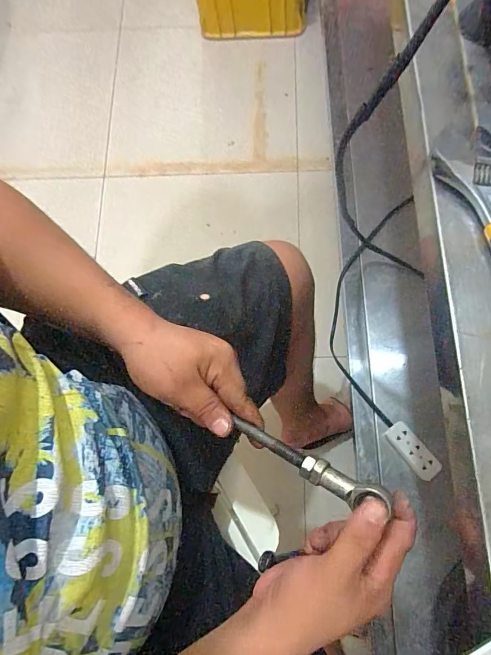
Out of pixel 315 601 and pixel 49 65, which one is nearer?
pixel 315 601

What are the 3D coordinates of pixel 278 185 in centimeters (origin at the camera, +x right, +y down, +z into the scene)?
(11.6, -42.2, 129.9)

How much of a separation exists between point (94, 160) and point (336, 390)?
126.8 cm

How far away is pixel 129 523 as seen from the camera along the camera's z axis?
310mm

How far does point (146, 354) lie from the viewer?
337 millimetres

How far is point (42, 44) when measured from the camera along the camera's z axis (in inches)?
67.52

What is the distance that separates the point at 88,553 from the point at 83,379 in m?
0.145

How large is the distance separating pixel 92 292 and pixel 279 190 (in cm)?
102.3

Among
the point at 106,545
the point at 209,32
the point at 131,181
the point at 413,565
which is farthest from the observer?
the point at 209,32

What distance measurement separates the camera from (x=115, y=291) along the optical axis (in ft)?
1.233

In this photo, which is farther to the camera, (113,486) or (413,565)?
(413,565)

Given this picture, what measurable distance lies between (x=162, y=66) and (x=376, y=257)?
1.288 metres

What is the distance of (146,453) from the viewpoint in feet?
1.187

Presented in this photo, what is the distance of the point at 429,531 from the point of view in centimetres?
61.3

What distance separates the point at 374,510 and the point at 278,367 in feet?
1.147

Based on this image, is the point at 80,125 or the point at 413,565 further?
the point at 80,125

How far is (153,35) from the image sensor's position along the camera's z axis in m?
1.723

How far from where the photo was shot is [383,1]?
102.4cm

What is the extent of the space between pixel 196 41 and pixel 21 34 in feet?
2.095

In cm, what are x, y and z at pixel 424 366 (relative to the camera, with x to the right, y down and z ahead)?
(34.7, 7.8, 70.9)

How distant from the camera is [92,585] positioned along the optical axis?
10.61 inches

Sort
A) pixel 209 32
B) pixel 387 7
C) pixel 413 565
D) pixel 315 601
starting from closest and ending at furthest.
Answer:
pixel 315 601, pixel 413 565, pixel 387 7, pixel 209 32

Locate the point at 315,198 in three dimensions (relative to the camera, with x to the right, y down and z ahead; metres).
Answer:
(0.223, -0.371, 1.236)
